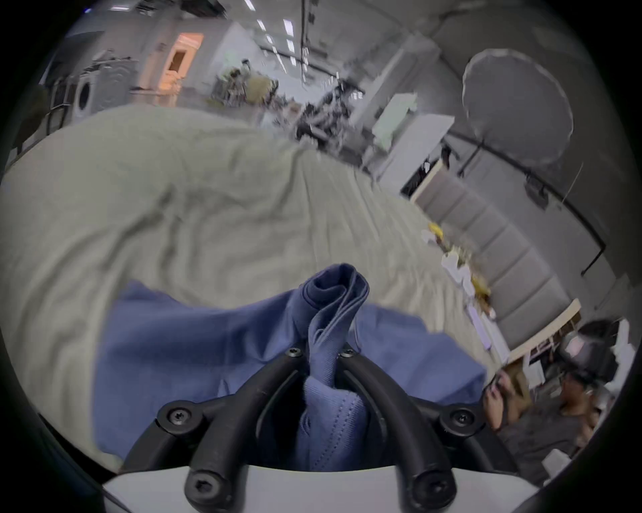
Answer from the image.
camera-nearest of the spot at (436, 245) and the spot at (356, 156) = The spot at (436, 245)
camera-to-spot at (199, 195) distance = 10 inches
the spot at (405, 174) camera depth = 103 inches
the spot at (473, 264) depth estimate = 28 inches
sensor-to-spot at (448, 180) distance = 37 inches
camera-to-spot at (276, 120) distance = 165 inches
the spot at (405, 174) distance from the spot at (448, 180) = 77 inches
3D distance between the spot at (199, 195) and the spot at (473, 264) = 40 inches
